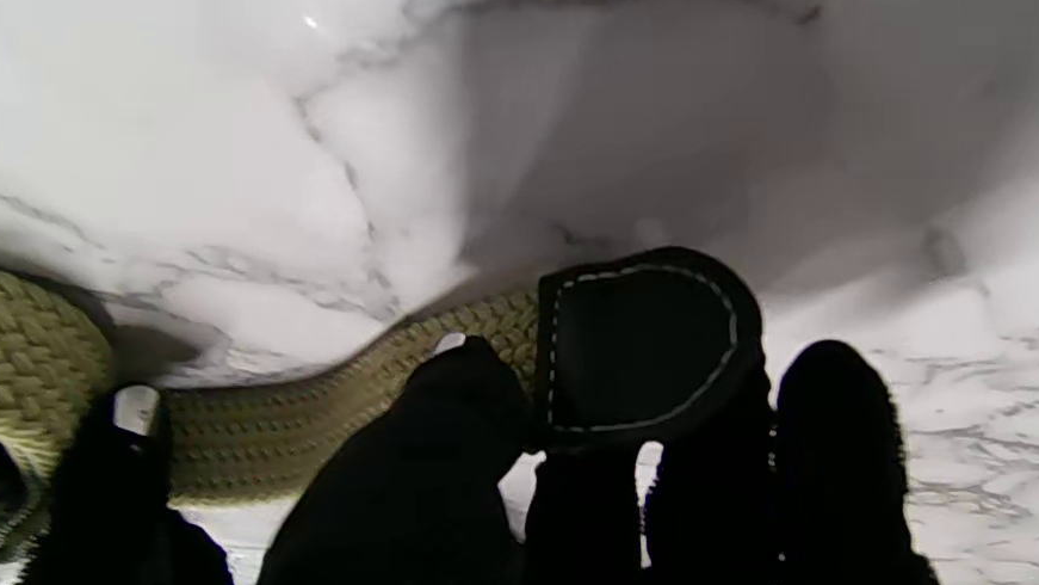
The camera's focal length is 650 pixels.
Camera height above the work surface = 75 millimetres
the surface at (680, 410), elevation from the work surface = 35 millimetres
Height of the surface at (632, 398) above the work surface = 32 millimetres
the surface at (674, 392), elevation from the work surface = 32 millimetres
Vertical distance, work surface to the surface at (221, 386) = 0 millimetres
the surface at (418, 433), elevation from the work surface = 44 millimetres
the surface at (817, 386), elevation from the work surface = 31 millimetres
